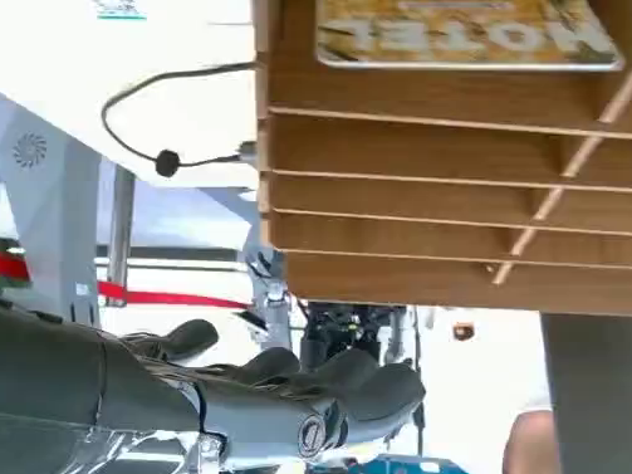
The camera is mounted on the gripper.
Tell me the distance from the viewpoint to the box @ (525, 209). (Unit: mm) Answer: 208 mm
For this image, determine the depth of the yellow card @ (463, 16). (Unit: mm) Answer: 108 mm
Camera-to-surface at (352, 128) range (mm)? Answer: 188 mm
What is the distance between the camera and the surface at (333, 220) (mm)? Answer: 236 mm
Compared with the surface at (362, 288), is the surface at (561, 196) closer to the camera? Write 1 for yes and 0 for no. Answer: 1
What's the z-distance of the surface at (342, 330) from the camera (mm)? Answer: 2209 mm
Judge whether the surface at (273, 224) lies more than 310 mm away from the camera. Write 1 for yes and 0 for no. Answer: 0
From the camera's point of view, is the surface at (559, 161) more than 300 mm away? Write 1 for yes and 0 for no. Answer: 0
